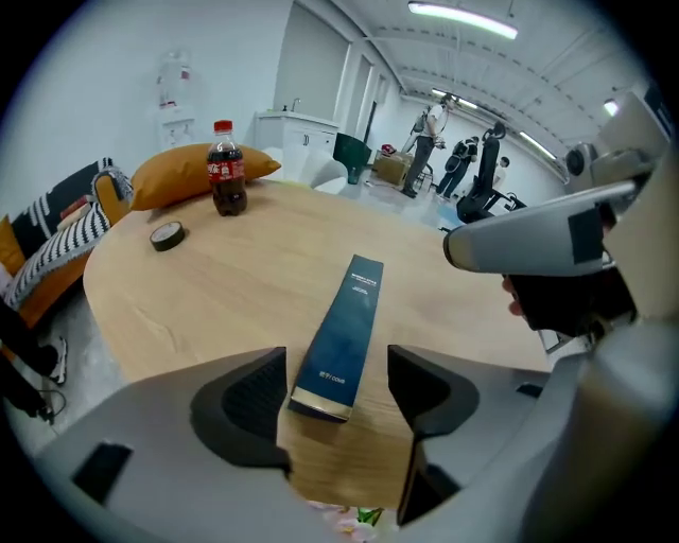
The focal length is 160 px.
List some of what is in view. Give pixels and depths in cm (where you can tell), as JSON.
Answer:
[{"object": "cola bottle", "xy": [225, 169], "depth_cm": 18.6}, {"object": "tape roll", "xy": [164, 235]}, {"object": "table", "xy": [211, 285], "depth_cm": 14.8}, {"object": "blue box", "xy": [342, 330], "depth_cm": 13.0}]

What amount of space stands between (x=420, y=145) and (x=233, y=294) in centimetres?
300.4

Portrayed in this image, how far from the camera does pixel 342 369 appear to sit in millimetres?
107

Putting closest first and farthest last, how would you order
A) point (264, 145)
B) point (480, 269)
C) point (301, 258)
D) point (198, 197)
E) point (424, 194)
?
point (480, 269) → point (301, 258) → point (198, 197) → point (264, 145) → point (424, 194)

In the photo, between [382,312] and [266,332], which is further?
[382,312]

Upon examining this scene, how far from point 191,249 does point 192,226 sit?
7.1cm

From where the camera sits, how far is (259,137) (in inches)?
50.14

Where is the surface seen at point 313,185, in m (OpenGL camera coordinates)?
(-0.208, 0.697, -1.179)

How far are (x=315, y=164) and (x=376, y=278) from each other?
1.34 metres

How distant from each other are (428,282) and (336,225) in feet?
0.59

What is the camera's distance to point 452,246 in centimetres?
7.8

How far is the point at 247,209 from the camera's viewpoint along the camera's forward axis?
273 millimetres

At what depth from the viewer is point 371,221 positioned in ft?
1.07

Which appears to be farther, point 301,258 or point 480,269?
point 301,258

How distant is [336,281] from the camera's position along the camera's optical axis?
0.621 feet

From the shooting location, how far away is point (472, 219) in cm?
103.5

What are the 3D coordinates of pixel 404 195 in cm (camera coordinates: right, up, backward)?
(107.8, 127.5, -241.2)

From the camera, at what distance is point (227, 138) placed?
16.8 centimetres
